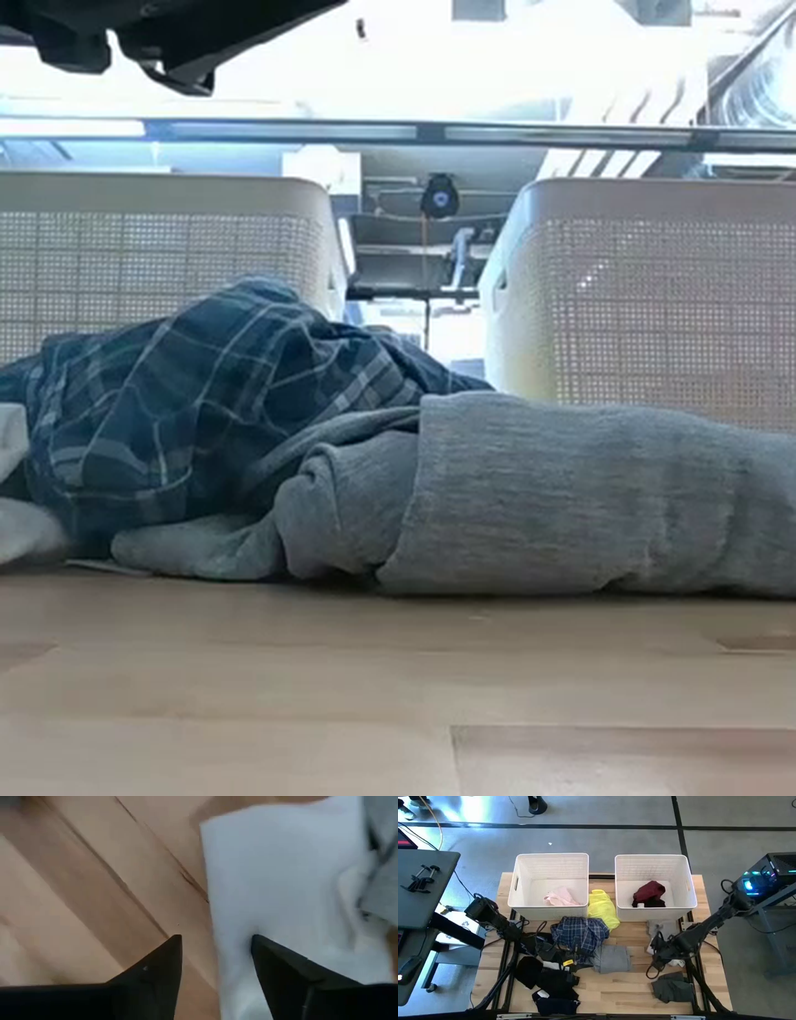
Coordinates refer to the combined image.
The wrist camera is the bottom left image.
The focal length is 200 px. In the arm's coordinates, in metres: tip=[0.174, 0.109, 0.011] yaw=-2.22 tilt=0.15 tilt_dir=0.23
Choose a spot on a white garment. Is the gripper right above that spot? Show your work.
White garment: at (280, 877)
Where the gripper would land: (223, 937)
Error right in the picture ≈ 0.030 m
Error up in the picture ≈ 0.035 m
Picture right, in the arm's axes = (cos(yaw), sin(yaw)) = (cos(-2.22), sin(-2.22)) = (-0.605, -0.797)
Picture up, in the arm's axes = (-sin(yaw), cos(yaw)) = (0.797, -0.605)
Move = error right * picture right + error up * picture up = 0.030 * (-0.605, -0.797) + 0.035 * (0.797, -0.605) = (0.010, -0.045) m
New position = tip + move = (0.174, 0.109) + (0.010, -0.045) = (0.184, 0.064) m
Distance to move = sqrt(0.010^2 + (-0.045)^2) = 0.046 m
Lined up (within 0.02 m)? 0.046 >= 0.02, so no
